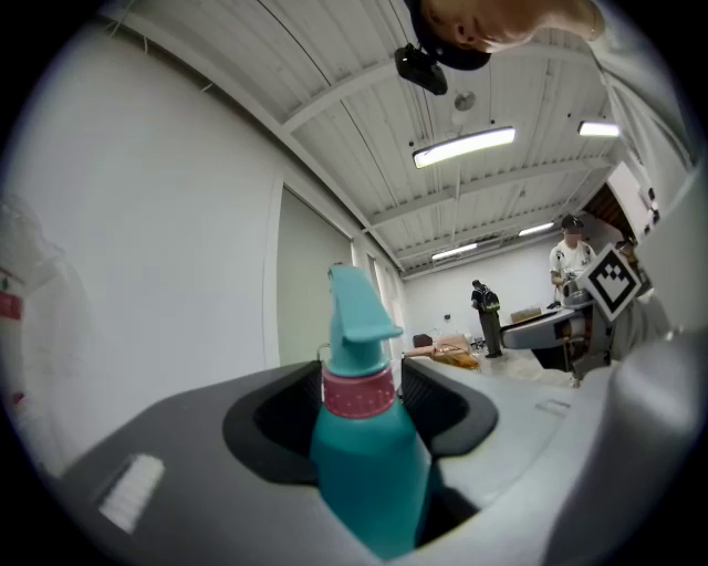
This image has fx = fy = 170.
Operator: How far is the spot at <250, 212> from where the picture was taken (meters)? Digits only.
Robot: 0.878
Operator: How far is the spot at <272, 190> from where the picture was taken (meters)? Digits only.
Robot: 1.096
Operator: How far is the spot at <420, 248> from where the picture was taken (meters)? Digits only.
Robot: 3.980
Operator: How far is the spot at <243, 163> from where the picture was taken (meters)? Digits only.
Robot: 0.870
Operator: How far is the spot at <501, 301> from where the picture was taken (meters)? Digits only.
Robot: 3.858
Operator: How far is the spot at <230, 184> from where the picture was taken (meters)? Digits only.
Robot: 0.763
